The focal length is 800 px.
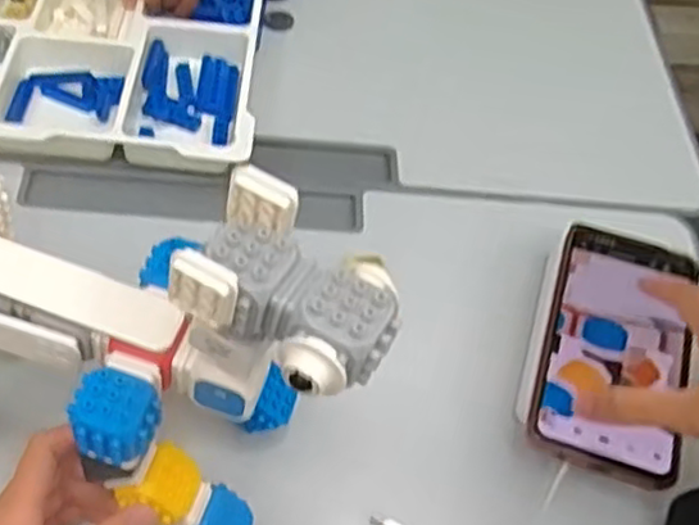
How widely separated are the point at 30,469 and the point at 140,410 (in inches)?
2.91

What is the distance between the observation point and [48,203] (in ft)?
1.813

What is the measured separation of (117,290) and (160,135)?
270 mm

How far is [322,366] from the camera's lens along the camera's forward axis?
0.925ft

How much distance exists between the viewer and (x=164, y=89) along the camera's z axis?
629 millimetres

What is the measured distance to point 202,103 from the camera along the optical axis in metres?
0.626

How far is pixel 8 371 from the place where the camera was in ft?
1.498

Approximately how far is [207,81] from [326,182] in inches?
5.35

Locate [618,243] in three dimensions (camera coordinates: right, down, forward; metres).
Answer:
(0.156, -0.007, 0.550)

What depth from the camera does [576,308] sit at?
0.510m

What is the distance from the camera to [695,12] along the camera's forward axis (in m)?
2.071

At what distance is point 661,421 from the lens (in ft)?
1.410

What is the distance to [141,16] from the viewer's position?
2.124 ft

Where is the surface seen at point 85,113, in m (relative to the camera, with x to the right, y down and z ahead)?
(-0.203, -0.114, 0.598)

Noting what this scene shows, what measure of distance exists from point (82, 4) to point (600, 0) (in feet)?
1.545

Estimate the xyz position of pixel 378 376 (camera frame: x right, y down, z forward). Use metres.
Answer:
(0.014, 0.073, 0.515)
